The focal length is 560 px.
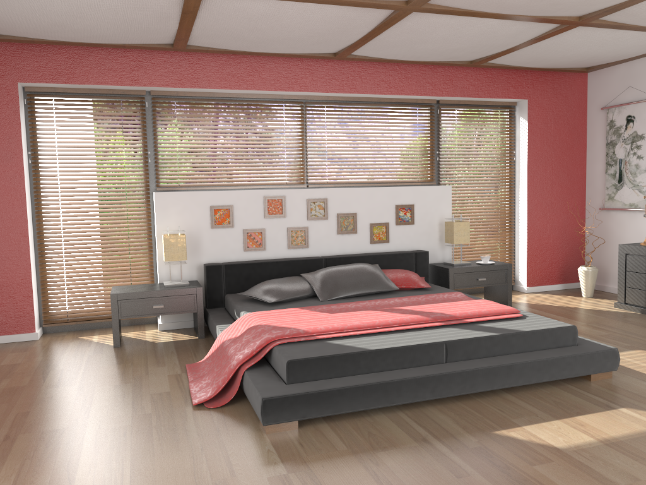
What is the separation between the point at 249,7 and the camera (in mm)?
3605

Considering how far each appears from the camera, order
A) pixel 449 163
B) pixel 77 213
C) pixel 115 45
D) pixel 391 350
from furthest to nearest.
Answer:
1. pixel 449 163
2. pixel 77 213
3. pixel 115 45
4. pixel 391 350

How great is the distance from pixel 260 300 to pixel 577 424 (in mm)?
2509

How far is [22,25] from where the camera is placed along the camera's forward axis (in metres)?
3.80

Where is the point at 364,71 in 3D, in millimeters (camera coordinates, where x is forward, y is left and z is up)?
(5402, -399, 1654)

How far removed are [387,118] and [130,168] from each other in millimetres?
2559

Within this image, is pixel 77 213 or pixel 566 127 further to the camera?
pixel 566 127

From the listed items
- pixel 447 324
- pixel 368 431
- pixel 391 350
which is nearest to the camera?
pixel 368 431

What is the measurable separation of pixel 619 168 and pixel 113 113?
5058 millimetres

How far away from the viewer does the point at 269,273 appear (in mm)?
4958

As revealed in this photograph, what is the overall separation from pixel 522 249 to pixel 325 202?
2438 mm

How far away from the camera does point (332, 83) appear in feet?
17.4

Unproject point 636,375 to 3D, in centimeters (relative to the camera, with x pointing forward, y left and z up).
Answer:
(341, -191, -81)

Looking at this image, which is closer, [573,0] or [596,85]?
[573,0]

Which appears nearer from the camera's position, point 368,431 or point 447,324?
point 368,431

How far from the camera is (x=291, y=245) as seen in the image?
5.19m

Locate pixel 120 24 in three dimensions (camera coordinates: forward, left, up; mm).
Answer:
(3799, 1373, 1476)

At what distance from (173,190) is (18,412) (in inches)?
98.6

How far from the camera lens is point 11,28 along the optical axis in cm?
392

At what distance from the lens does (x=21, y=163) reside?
4.54 meters

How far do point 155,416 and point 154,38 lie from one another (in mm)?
2829

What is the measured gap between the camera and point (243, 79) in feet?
16.6

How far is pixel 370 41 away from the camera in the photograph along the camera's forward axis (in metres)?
4.52
